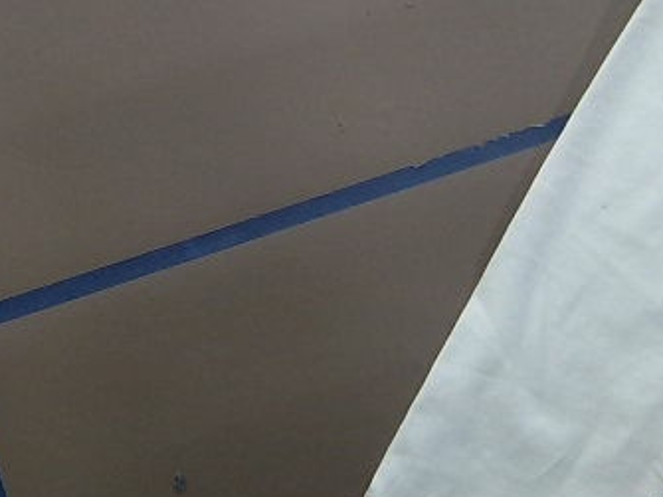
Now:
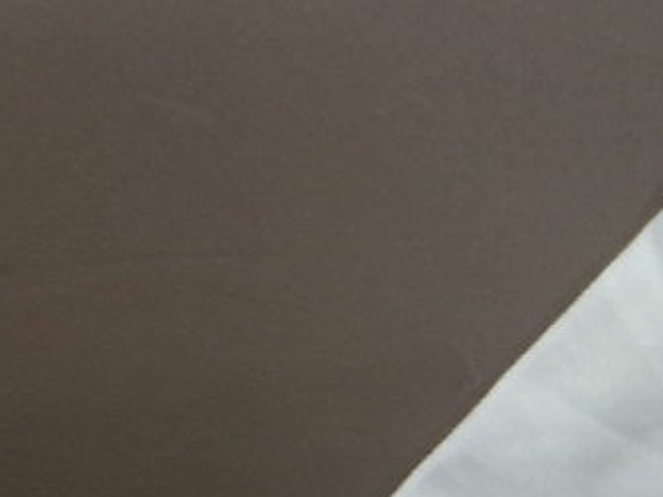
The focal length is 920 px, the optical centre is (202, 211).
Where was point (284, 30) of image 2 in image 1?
[318, 249]
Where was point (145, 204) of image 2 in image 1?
[283, 327]
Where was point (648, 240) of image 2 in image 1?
[477, 295]
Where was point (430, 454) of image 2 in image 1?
[415, 398]
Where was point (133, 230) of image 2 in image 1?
[281, 338]
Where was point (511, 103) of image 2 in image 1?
[410, 256]
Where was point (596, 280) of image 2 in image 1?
[461, 315]
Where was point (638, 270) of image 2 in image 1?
[476, 307]
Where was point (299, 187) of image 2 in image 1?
[339, 306]
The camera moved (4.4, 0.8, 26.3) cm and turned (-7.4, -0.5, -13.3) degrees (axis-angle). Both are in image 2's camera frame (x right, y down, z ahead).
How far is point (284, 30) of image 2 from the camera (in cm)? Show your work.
In image 1: (318, 249)
Lens distortion: small
Corrected for the turn = (318, 249) rotated by (7.4, 0.5, 13.3) degrees = (328, 158)
Parallax in y = 158 − 30 = 128 px
Pixels from centre = 158 − 211 = -53 px
Depth = (focal length × move down − pixels from centre × move ahead) ÷ parallax = (920 × 0.8 − (-53) × 26.3) ÷ 128 = (736 − (-1393.9)) ÷ 128 = 2129.9 ÷ 128 = 16.6 cm
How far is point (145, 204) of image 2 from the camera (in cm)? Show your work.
In image 1: (283, 327)
Lens distortion: small
Corrected for the turn = (283, 327) rotated by (7.4, 0.5, 13.3) degrees = (275, 225)
Parallax in x = 275 − 145 = 130 px
Pixels from centre = 275 − 202 = 73 px
Depth = (focal length × move right − pixels from centre × move ahead) ÷ parallax = (920 × 4.4 − 73 × 26.3) ÷ 130 = (4048 − 1919.9) ÷ 130 = 2128.1 ÷ 130 = 16.4 cm
